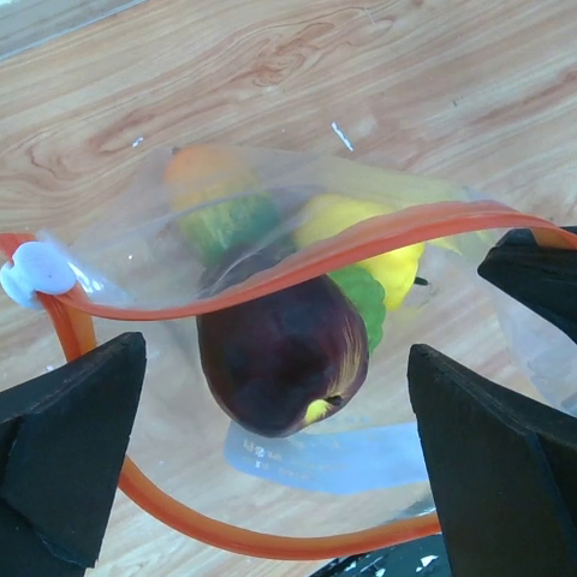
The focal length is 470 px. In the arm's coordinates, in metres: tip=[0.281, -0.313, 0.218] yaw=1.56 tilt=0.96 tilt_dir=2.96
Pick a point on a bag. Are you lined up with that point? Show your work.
Bag: at (281, 277)
Where the gripper would land, going straight down: (259, 346)
Gap right in the picture ≈ -0.007 m (measured in the arm's xy plane; from this camera angle, the point appears right of the landing spot)
Gap up in the picture ≈ 0.020 m
Picture right, in the arm's axes = (cos(yaw), sin(yaw)) = (cos(1.56), sin(1.56)) = (0.011, 1.000)
Picture up, in the arm's axes = (-sin(yaw), cos(yaw)) = (-1.000, 0.011)
Move = gap right × picture right + gap up × picture up = -0.007 × (0.011, 1.000) + 0.020 × (-1.000, 0.011) = (-0.020, -0.007) m
Target = tip + move = (0.281, -0.313) + (-0.020, -0.007) = (0.261, -0.320) m
Distance to move = √((-0.020)² + (-0.007)²) = 0.021 m
Lined up (within 0.02 m)? 0.021 ≥ 0.02, so no
